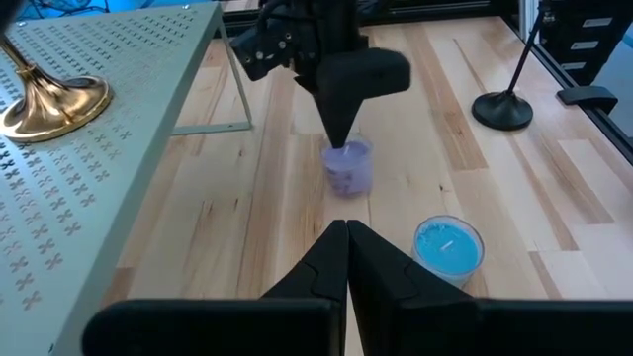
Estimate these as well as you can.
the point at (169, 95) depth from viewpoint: 21.3 cm.
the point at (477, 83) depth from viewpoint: 46.5 cm.
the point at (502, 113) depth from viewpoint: 39.5 cm.
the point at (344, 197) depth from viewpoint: 35.1 cm.
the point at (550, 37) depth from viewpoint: 61.6 cm.
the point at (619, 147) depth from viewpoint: 36.0 cm.
